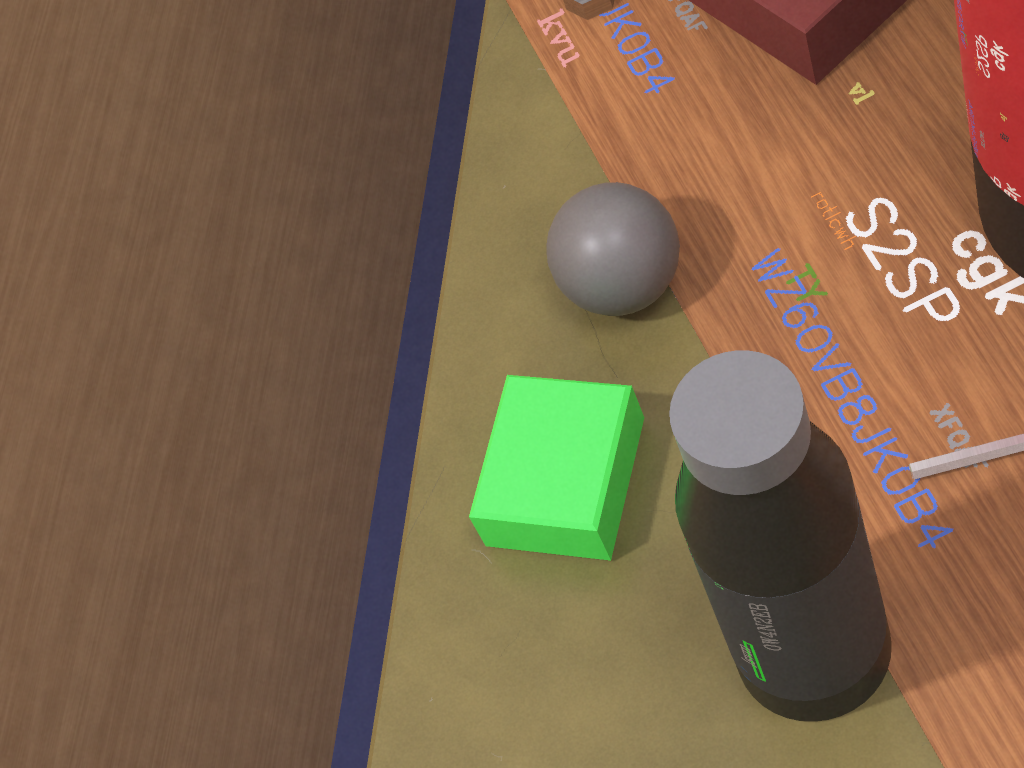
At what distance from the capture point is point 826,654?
560mm

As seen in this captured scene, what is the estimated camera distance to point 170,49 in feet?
4.263

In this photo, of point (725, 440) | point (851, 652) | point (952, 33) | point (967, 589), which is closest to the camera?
point (725, 440)

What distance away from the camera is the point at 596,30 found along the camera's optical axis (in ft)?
2.409

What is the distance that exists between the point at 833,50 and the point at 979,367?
0.395ft

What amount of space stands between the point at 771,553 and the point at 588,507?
0.115m

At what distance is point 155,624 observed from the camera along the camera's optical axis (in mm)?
1264

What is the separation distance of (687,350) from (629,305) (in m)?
0.024

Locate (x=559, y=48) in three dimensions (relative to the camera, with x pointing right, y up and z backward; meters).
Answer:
(0.016, 0.111, -0.734)

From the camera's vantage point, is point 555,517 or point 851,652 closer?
point 851,652

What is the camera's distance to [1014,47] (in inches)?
21.79

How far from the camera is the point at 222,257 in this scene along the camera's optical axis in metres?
1.368

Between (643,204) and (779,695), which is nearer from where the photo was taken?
(779,695)

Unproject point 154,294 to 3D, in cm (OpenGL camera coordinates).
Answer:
(-20.5, 5.1, -127.1)

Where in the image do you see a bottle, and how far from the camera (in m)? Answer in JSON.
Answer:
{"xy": [778, 538], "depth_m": 0.510}

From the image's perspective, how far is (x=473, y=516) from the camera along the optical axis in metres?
0.630

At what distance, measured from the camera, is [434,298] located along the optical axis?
1.713 metres

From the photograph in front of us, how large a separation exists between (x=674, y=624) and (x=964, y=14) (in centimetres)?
18.4
